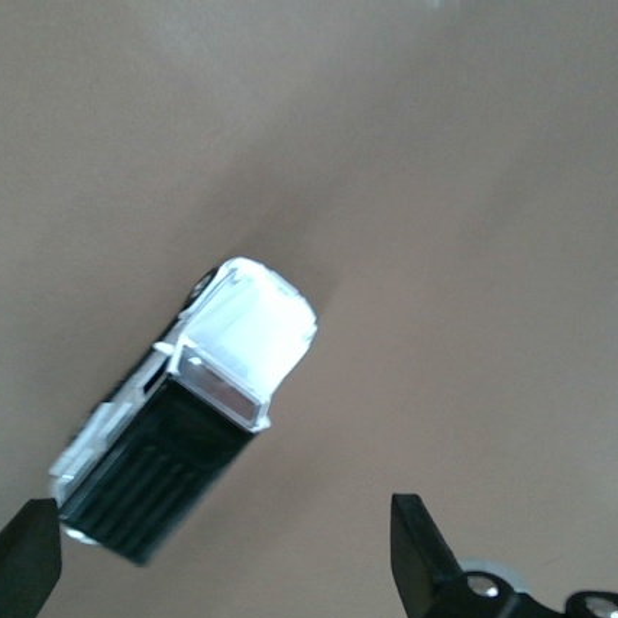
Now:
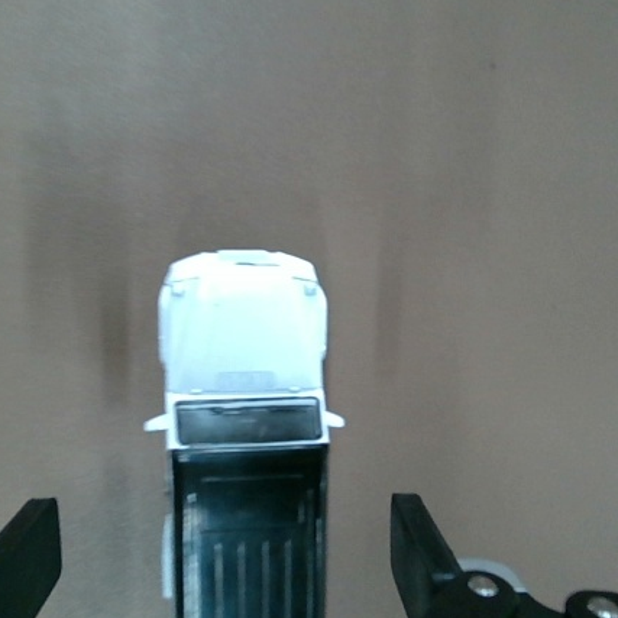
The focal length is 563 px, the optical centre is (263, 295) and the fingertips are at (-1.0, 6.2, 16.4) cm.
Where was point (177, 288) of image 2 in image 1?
[236, 276]
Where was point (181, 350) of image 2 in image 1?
[209, 316]
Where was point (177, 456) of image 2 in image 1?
[173, 378]
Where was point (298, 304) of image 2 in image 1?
[292, 336]
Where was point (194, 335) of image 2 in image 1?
[225, 312]
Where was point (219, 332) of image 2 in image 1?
[240, 319]
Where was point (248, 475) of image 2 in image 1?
[202, 414]
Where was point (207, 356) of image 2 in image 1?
[222, 331]
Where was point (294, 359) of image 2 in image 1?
[265, 369]
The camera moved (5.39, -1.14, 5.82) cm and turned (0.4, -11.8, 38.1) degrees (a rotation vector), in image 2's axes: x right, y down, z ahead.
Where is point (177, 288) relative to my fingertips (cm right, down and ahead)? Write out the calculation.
Same point in image 1: (236, 276)
Lens distortion: small
Without the rotation = (236, 276) rotated by (-0.4, 11.8, -38.1) degrees = (339, 263)
Disparity in x = 339 - 177 = 162 px
Pixels from centre = 339 - 263 = 76 px
Depth = (focal length * move right - pixels from centre * move ahead) / disparity = (563 * 5.39 - 76 * 5.82) / 162 = (3034.57 - 442.32) / 162 = 2592.25 / 162 = 16.0 cm
Right of the camera = (x - centre x) * depth / focal length = (177 - 263) * 16.0 / 563 = -2.4 cm
Down from the camera = (y - centre y) * depth / focal length = (288 - 295) * 16.0 / 563 = -0.2 cm
From the fingertips = (right, down, depth) - fingertips = (-2.4, -0.2, 16.0) - (-1.0, 6.2, 16.4) = (-1.4, -6.4, -0.4) cm
If I closed now, would that point be between the fingertips? no
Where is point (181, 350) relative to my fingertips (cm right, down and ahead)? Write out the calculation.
Same point in image 1: (209, 316)
Lens distortion: small
Without the rotation = (209, 316) rotated by (-0.4, 11.8, -38.1) degrees = (343, 311)
Disparity in x = 343 - 181 = 162 px
Pixels from centre = 343 - 263 = 80 px
Depth = (focal length * move right - pixels from centre * move ahead) / disparity = (563 * 5.39 - 80 * 5.82) / 162 = (3034.57 - 465.6) / 162 = 2568.97 / 162 = 15.9 cm
Right of the camera = (x - centre x) * depth / focal length = (181 - 263) * 15.9 / 563 = -2.3 cm
Down from the camera = (y - centre y) * depth / focal length = (350 - 295) * 15.9 / 563 = 1.6 cm
From the fingertips = (right, down, depth) - fingertips = (-2.3, 1.6, 15.9) - (-1.0, 6.2, 16.4) = (-1.3, -4.6, -0.5) cm
If I closed now, would that point be between the fingertips? no
